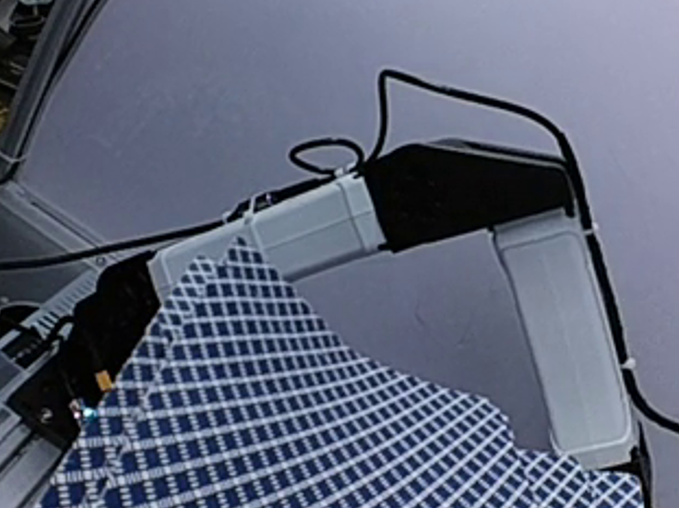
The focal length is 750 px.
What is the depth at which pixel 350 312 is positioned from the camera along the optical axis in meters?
0.826

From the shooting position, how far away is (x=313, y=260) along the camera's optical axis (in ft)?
1.710

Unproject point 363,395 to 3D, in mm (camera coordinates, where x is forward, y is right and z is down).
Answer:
(123, 4, 24)

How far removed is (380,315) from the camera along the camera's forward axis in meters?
0.821

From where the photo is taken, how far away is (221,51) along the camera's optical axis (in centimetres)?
75.8

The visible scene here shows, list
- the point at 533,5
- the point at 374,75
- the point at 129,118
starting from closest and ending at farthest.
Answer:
the point at 533,5, the point at 374,75, the point at 129,118

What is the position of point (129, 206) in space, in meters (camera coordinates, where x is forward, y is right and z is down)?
(0.834, -0.241, -0.051)

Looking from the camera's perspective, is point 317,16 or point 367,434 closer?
point 367,434

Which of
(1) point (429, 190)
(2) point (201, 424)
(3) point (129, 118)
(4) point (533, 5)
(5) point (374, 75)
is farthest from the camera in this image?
(3) point (129, 118)

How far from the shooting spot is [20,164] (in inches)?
32.93

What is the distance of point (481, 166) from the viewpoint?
449mm

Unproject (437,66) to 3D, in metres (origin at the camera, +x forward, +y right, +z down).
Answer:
(0.726, 0.097, -0.188)

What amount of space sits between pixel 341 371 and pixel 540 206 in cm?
34.4

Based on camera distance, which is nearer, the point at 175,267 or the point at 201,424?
the point at 201,424

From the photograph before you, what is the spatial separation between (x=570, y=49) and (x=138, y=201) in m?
0.500

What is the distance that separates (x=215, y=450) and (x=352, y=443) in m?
0.025

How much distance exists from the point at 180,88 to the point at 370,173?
373 millimetres

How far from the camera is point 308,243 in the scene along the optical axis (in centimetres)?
51.9

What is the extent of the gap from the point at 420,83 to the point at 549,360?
1.183 ft

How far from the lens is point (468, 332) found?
0.813 meters

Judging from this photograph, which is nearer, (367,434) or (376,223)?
(367,434)

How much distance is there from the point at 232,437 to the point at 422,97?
674 mm

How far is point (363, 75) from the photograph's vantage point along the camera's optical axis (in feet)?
2.433
